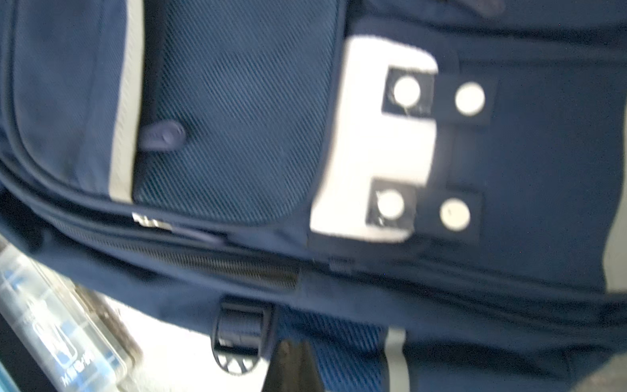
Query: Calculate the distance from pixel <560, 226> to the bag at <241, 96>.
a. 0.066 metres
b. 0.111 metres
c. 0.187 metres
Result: c.
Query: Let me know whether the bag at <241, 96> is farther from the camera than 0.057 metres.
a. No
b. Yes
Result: b.
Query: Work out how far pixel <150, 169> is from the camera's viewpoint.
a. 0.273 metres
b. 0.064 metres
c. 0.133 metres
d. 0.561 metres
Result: c.
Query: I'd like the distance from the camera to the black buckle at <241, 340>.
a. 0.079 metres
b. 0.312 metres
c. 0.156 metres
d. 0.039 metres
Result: c.
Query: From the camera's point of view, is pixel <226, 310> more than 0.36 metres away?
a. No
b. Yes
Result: a.
